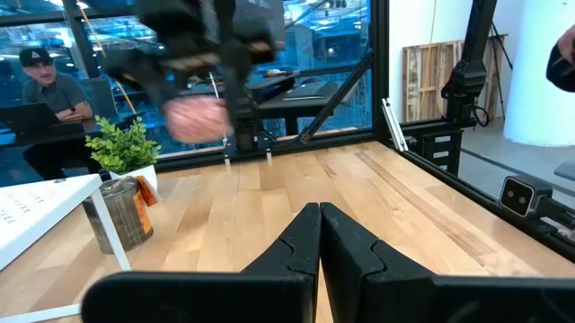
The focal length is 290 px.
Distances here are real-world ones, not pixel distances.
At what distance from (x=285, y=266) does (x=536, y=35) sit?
3575mm

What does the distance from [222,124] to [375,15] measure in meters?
0.56

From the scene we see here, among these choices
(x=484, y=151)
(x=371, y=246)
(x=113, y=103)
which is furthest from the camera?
(x=484, y=151)

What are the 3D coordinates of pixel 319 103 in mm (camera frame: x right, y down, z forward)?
(116, -243, 1157)

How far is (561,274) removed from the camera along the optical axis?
30.9 centimetres

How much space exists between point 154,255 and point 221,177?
286 mm

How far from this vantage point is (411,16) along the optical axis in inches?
127.28

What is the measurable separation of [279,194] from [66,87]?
231.5 centimetres

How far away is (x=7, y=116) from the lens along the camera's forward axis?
201.4cm

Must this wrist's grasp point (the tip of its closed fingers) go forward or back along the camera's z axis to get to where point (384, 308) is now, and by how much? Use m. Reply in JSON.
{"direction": "back", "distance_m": 0.061}

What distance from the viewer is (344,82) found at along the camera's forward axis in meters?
0.76

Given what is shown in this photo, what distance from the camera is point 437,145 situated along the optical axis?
2.736 feet

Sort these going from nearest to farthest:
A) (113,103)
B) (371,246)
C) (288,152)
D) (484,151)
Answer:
(371,246) < (288,152) < (113,103) < (484,151)

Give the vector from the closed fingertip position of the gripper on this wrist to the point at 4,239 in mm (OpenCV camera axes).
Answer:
(-197, 30, 79)

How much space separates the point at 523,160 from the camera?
269.9cm

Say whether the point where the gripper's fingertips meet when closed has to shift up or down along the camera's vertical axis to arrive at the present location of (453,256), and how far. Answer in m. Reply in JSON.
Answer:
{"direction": "down", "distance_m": 0.093}

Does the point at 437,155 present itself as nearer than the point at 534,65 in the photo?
Yes

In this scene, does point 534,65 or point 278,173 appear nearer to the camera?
point 278,173

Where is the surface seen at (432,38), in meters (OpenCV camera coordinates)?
(1.660, -1.478, 3.363)

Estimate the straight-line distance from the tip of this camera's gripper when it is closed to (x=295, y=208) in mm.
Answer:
398

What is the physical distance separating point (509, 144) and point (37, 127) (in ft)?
14.06

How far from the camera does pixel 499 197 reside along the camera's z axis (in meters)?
0.43

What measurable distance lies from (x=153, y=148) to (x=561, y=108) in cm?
349.3

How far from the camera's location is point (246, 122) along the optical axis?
746 millimetres

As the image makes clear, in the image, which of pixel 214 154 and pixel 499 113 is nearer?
pixel 214 154

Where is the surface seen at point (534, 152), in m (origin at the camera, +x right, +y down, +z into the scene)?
(2.419, -0.125, 2.852)

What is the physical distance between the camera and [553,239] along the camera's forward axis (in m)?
0.35
